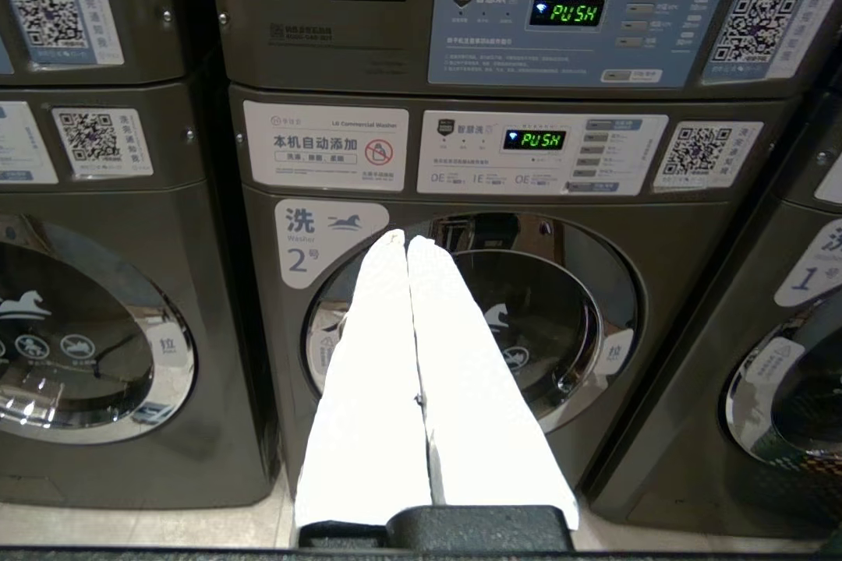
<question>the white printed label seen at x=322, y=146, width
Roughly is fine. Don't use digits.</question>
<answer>One hundred one millimetres</answer>
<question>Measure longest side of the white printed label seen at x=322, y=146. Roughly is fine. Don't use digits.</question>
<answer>One hundred eighty-eight millimetres</answer>
